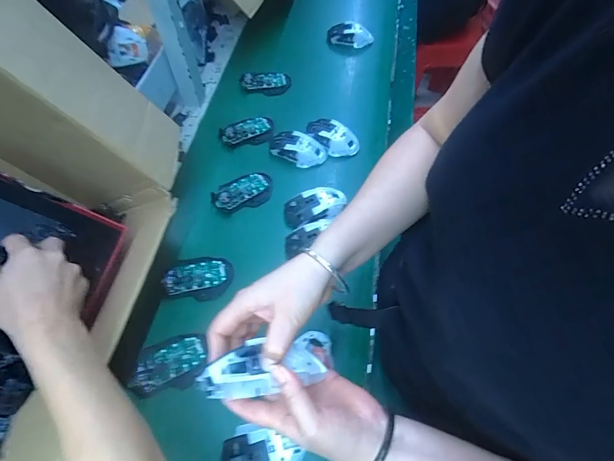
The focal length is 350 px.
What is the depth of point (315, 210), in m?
0.606
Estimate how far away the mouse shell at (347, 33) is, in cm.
88.2
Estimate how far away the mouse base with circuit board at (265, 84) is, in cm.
80.0
